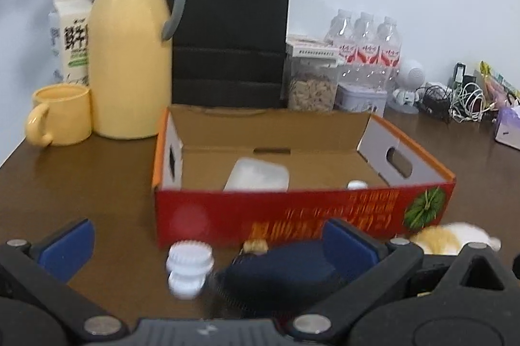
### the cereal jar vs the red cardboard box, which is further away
cereal jar

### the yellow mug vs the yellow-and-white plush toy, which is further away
yellow mug

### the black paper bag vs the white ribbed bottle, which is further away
black paper bag

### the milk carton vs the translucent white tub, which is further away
milk carton

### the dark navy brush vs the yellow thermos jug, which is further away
yellow thermos jug

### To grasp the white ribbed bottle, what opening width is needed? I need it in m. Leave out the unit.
0.039

